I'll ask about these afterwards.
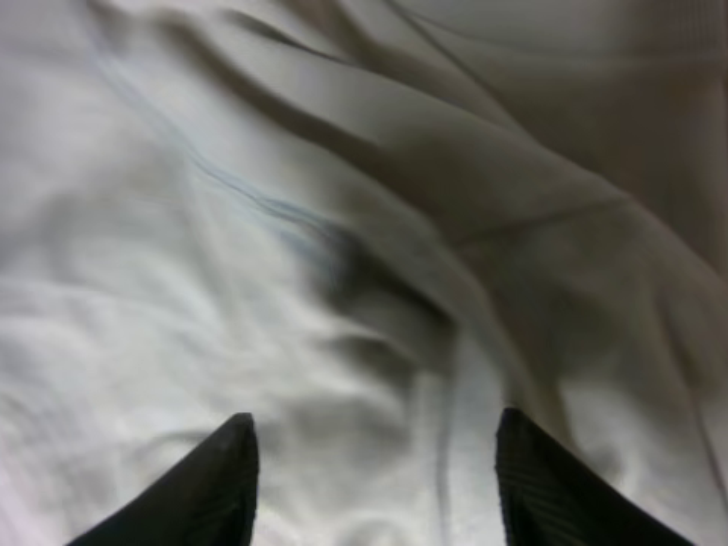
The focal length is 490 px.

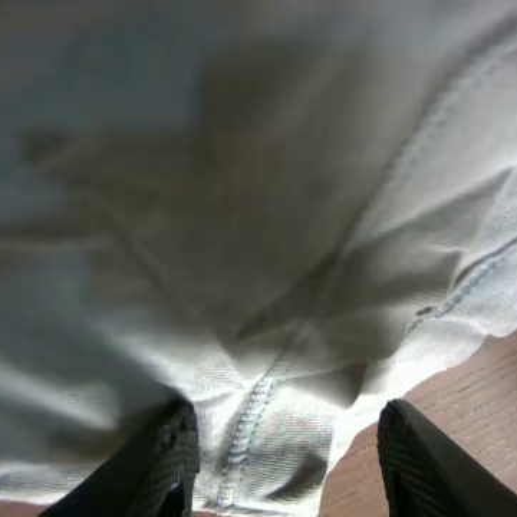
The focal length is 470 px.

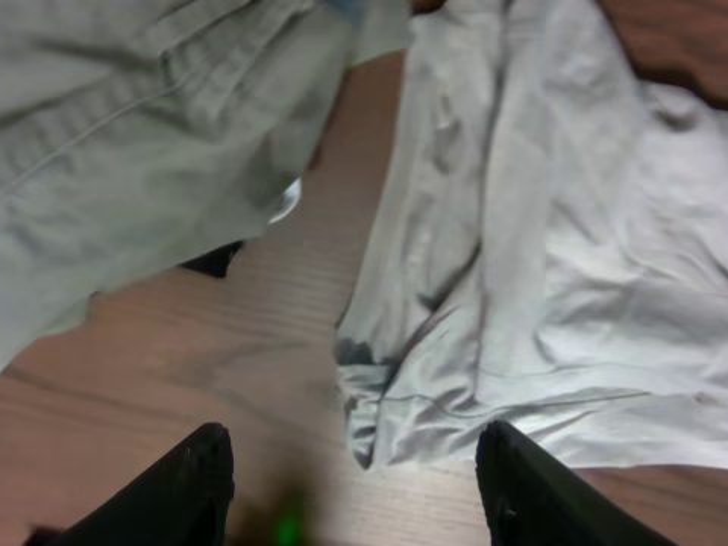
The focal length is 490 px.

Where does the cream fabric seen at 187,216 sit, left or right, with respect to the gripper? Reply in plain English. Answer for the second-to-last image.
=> It's left for the cream fabric seen at 187,216.
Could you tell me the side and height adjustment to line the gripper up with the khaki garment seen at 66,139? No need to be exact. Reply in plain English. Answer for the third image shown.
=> I'd say 9 cm to the left and 4 cm up.
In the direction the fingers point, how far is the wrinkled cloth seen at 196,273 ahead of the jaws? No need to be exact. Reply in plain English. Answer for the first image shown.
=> Approx. 4 cm.
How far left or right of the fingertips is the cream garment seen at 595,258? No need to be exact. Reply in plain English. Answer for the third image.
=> Roughly 14 cm to the right.
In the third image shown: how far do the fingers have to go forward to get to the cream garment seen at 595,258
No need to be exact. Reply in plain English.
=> 19 cm or so.
